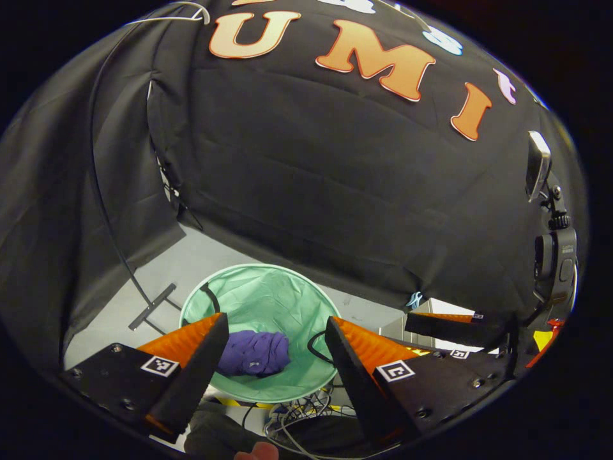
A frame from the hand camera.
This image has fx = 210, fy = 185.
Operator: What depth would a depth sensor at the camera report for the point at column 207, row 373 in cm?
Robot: 8.5 cm.
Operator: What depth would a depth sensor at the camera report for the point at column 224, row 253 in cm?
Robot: 100.6 cm.
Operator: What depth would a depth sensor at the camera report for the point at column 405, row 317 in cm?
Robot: 57.7 cm.
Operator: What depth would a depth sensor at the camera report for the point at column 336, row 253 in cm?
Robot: 93.5 cm.
